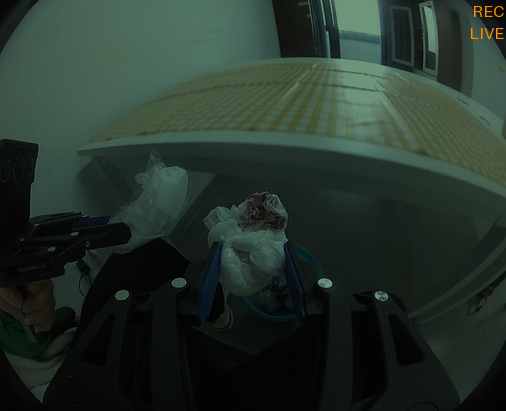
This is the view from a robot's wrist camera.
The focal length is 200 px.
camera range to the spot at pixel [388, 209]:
92.9 cm
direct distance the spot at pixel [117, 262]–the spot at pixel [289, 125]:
43.7 cm
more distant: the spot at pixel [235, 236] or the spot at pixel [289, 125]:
the spot at pixel [289, 125]
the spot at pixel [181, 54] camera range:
76.1 cm
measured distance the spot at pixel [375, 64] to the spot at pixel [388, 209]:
88.1 cm
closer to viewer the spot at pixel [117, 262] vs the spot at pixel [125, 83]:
the spot at pixel [117, 262]
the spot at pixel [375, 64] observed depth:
76.2 cm
